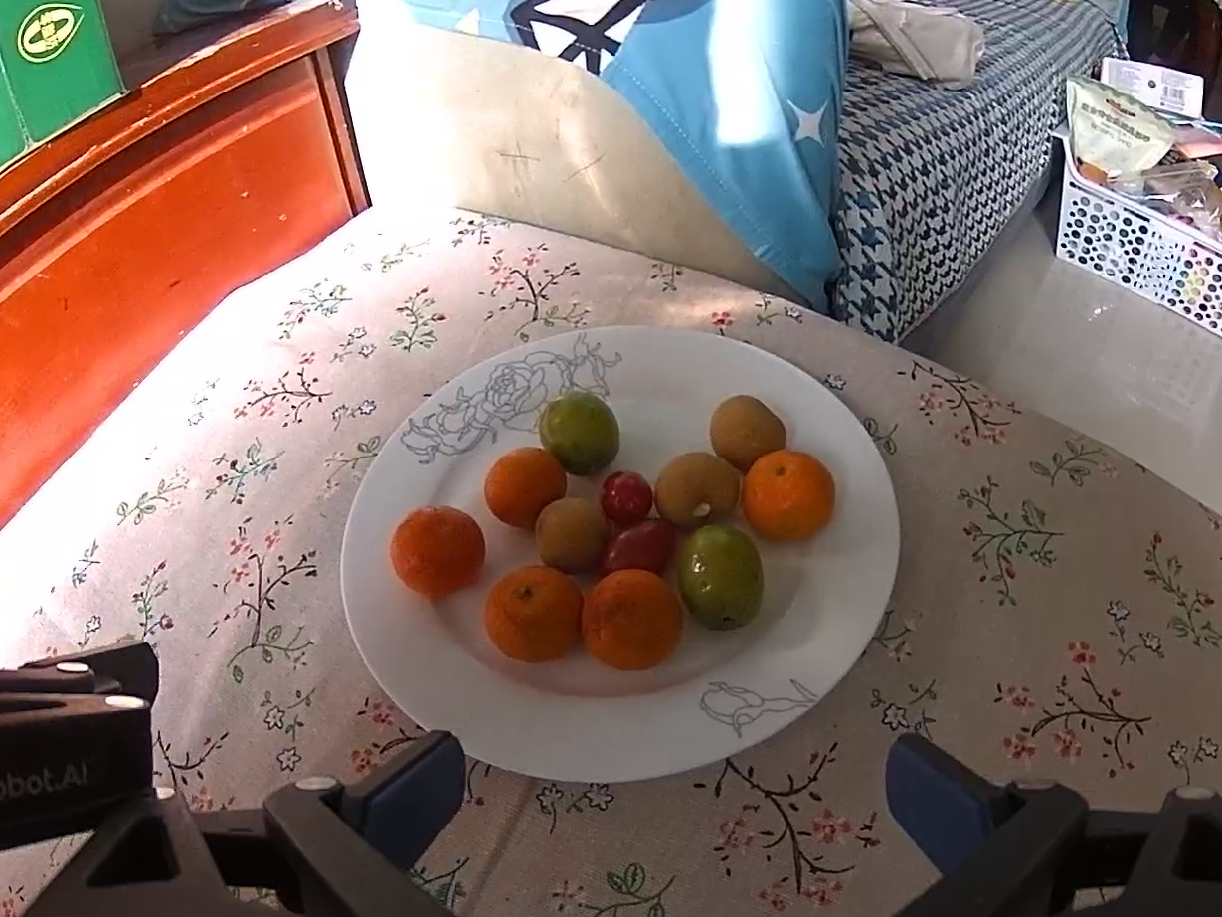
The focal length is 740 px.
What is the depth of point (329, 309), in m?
0.37
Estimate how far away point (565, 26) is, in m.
0.28
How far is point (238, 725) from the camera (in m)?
0.23
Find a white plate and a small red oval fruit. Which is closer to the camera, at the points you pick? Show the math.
White plate: at (577, 718), depth ≈ 22.3 cm
Small red oval fruit: at (643, 543), depth ≈ 24.5 cm
Depths: 22.3 < 24.5
Answer: white plate
